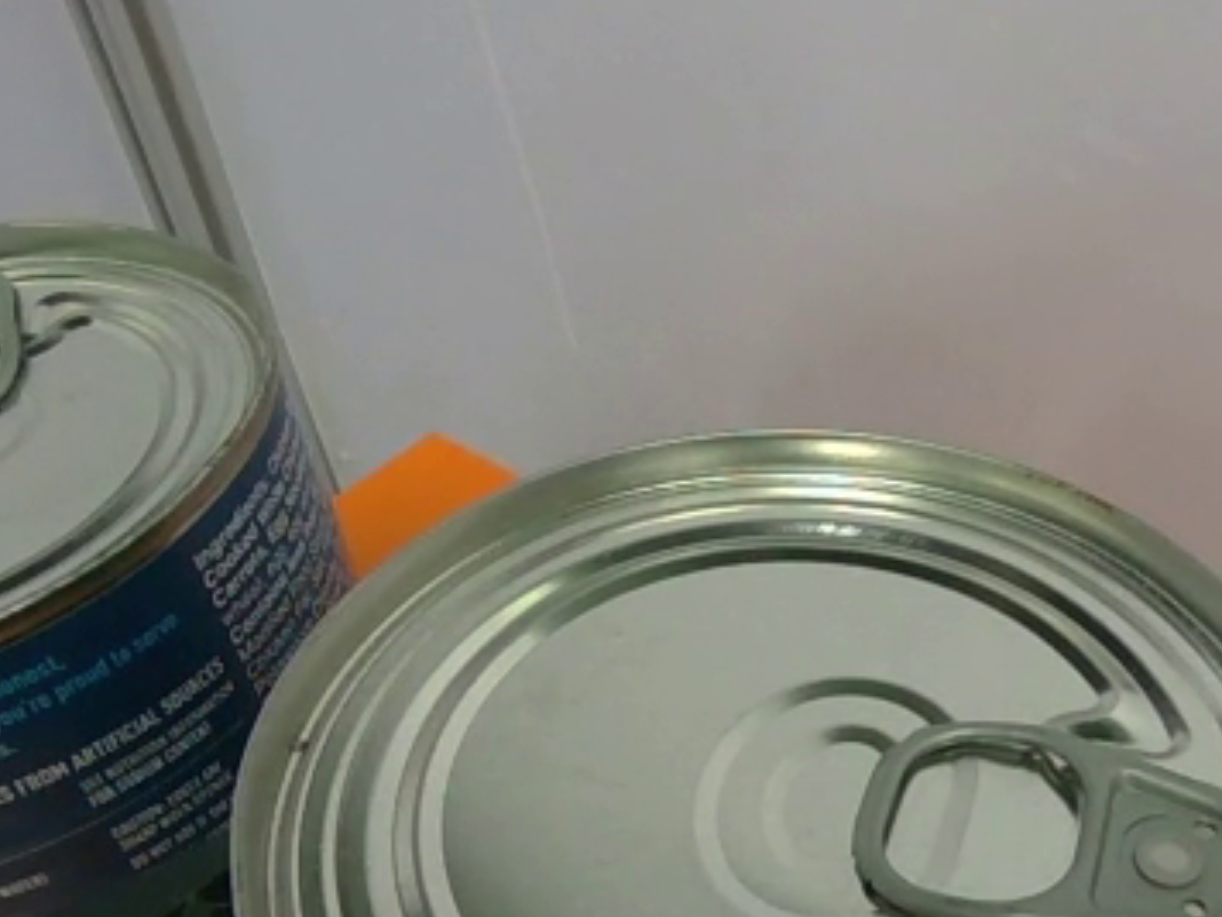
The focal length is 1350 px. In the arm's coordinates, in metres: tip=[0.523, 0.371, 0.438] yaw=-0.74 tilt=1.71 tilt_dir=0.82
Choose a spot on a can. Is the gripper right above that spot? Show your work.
Can: at (798, 850)
Going straight down, the gripper lands at: (798, 774)
Error right in the image: about 0.001 m
Error up in the image: about -0.040 m
Image right, in the arm's axes = (cos(yaw), sin(yaw)) = (cos(-0.74), sin(-0.74)) = (0.738, -0.674)
Image up, in the arm's axes = (-sin(yaw), cos(yaw)) = (0.674, 0.738)
Move = error right * image right + error up * image up = 0.001 * (0.738, -0.674) + (-0.040) * (0.674, 0.738) = (-0.026, -0.030) m
Goal = tip + move = (0.523, 0.371) + (-0.026, -0.030) = (0.497, 0.341) m
Distance to move = sqrt((-0.026)^2 + (-0.030)^2) = 0.040 m
Lined up (within 0.02 m)? 0.040 >= 0.02, so no
